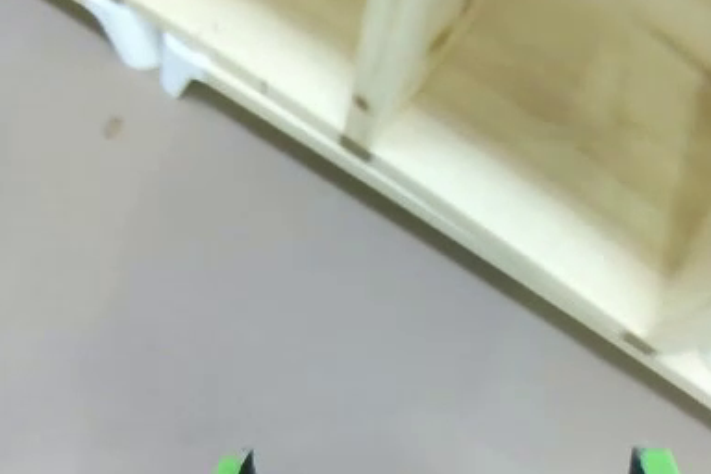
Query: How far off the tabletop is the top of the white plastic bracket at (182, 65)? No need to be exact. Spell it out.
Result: Six centimetres.
